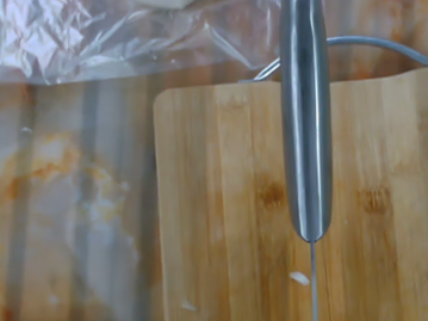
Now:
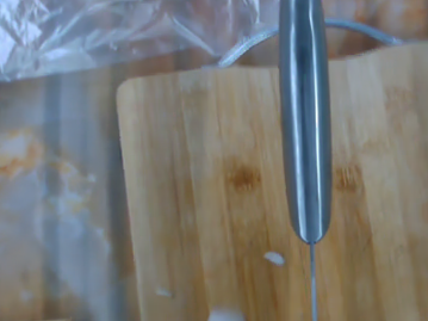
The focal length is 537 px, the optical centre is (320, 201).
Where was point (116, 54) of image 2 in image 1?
[155, 63]
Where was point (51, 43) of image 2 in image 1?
[92, 49]
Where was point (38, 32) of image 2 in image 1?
[80, 37]
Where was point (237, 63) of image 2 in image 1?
[271, 78]
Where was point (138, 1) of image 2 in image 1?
[179, 11]
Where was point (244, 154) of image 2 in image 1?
[276, 171]
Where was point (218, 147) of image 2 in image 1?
[250, 162]
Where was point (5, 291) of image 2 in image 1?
[34, 293]
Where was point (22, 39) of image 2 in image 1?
[63, 44]
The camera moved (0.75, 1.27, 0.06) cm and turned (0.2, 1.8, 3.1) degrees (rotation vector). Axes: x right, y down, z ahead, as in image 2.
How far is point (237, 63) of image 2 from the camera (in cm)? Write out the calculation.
Match in image 1: (271, 78)
Lens distortion: small
With the camera's turn undone = (271, 78) rotated by (-0.2, -1.8, -3.1) degrees = (247, 83)
Disparity in y = 83 − 63 = 20 px
Pixels from centre = 83 − 201 = -118 px
Depth = (focal length × move down − pixels from centre × move ahead) ÷ disparity = (537 × 1.27 − (-118) × 0.06) ÷ 20 = (681.99 − (-7.08)) ÷ 20 = 689.07 ÷ 20 = 34.5 cm
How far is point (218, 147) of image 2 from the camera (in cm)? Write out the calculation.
Match in image 1: (250, 162)
Lens distortion: small
With the camera's turn undone = (250, 162) rotated by (-0.2, -1.8, -3.1) degrees = (231, 168)
Disparity in y = 168 − 147 = 21 px
Pixels from centre = 168 − 201 = -33 px
Depth = (focal length × move down − pixels from centre × move ahead) ÷ disparity = (537 × 1.27 − (-33) × 0.06) ÷ 21 = (681.99 − (-1.98)) ÷ 21 = 683.97 ÷ 21 = 32.6 cm
